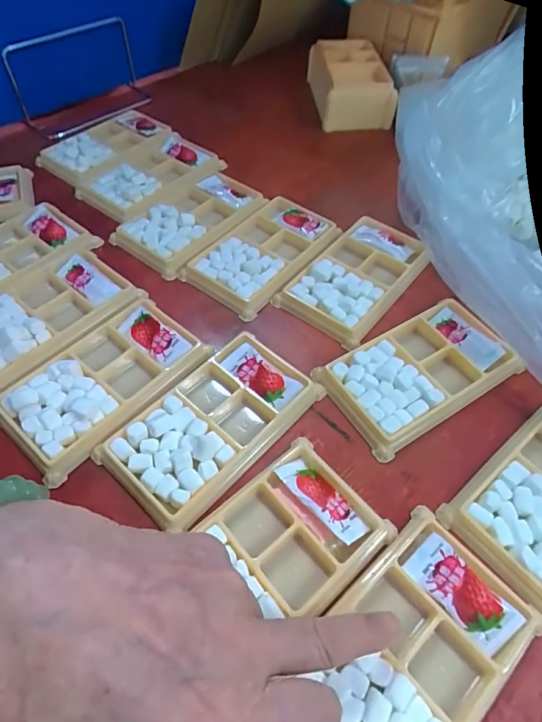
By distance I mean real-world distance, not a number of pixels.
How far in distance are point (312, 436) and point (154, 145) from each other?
0.378m

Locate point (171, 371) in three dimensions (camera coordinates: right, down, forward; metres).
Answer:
(-0.069, 0.007, 0.303)

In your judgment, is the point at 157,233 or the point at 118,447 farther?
the point at 157,233

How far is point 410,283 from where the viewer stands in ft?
1.216

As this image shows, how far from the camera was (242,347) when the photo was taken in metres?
0.315

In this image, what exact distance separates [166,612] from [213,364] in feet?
0.588

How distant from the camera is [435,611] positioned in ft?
0.724

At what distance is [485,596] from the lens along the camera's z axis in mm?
223

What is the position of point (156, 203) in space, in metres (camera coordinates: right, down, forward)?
(-0.109, -0.150, 0.416)

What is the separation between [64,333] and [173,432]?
11.8 centimetres

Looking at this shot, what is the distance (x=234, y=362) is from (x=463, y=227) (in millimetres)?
200

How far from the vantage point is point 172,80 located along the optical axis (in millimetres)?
592

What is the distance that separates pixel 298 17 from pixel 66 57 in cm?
32.1

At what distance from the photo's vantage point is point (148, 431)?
10.75 inches

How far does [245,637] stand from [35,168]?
0.500 metres

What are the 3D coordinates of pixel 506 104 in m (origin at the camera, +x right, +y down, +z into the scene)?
(0.182, -0.199, 0.339)

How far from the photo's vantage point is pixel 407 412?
0.953 ft

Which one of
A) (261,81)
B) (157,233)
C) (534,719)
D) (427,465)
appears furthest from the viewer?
(261,81)

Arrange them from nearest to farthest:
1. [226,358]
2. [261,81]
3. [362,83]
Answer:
1. [226,358]
2. [362,83]
3. [261,81]

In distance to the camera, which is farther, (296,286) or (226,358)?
(296,286)

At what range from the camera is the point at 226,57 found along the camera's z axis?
0.667 m

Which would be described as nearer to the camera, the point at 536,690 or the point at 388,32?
the point at 536,690

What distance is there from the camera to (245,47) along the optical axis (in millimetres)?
598
